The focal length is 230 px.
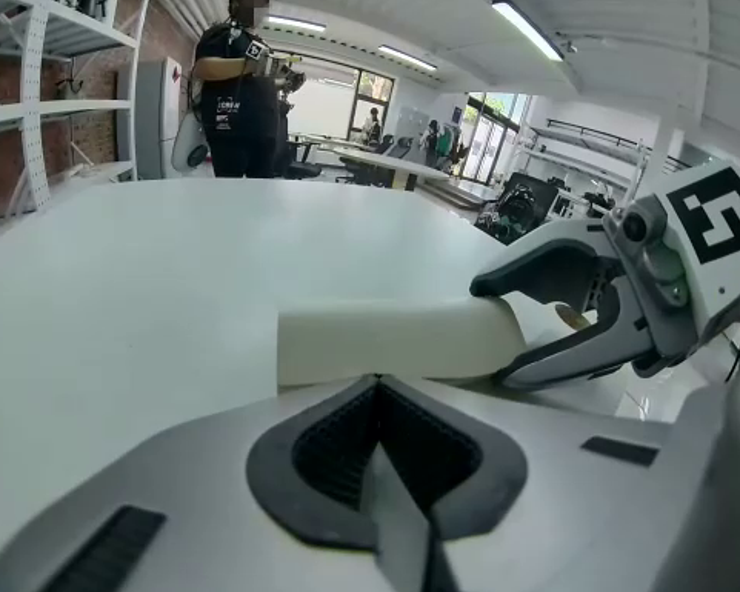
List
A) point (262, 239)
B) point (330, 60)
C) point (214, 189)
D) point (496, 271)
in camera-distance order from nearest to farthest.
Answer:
1. point (496, 271)
2. point (262, 239)
3. point (214, 189)
4. point (330, 60)

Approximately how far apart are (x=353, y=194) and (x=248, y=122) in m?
1.040

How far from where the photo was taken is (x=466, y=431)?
0.240ft

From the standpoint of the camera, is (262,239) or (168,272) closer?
(168,272)

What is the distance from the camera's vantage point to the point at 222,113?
867 mm

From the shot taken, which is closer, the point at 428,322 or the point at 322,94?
the point at 428,322

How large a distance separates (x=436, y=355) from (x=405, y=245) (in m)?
0.209

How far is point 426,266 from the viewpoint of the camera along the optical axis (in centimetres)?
27.5

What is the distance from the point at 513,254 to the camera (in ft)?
0.535

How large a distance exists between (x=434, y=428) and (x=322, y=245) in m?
0.228

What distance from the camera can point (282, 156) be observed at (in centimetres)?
206.4

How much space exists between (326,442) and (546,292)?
0.202m

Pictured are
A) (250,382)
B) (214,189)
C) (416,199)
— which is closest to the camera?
(250,382)

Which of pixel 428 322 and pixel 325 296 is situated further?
pixel 325 296

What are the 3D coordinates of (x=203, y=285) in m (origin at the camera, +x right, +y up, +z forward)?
(-0.139, 0.006, 0.171)

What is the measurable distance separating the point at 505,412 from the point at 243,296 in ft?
0.603

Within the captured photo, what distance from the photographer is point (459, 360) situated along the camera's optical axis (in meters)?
0.135

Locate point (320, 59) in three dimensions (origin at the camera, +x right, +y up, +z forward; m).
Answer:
(-1.090, 4.946, 3.361)

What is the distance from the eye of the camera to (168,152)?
1.735 meters

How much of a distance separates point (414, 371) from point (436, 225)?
34.8cm

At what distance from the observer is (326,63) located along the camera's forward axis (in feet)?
11.377

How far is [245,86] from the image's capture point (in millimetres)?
804

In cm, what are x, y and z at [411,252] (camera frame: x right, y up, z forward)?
(5.5, 5.6, 29.6)
